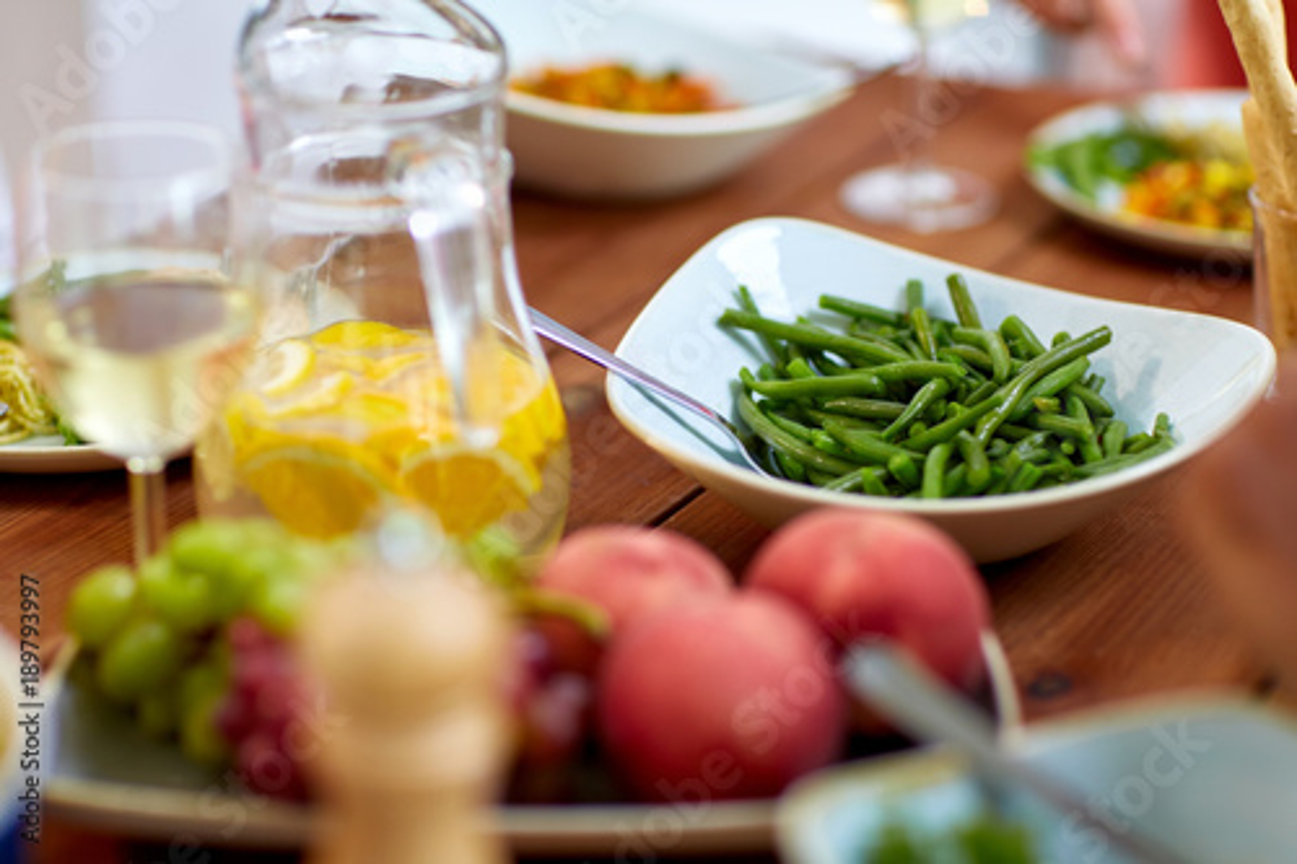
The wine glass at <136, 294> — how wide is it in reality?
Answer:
70 millimeters.
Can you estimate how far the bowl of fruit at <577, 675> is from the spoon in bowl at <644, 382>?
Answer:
238 millimeters.
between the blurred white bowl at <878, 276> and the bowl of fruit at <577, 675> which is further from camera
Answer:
The blurred white bowl.
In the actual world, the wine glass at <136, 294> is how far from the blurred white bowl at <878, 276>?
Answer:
397 millimeters.
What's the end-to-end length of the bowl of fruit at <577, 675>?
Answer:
280 millimeters.
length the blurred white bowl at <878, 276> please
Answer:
254 millimeters.
